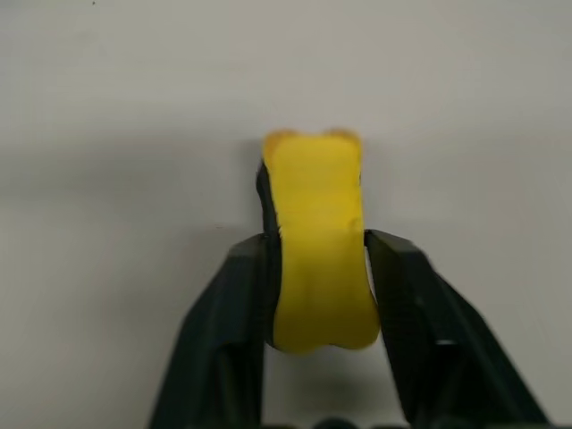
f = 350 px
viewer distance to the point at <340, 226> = 99 millimetres
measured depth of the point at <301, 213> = 99 millimetres
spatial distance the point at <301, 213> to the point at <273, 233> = 10 millimetres
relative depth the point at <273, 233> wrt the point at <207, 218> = -24 millimetres
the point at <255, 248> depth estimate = 87 millimetres
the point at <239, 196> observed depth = 130 millimetres
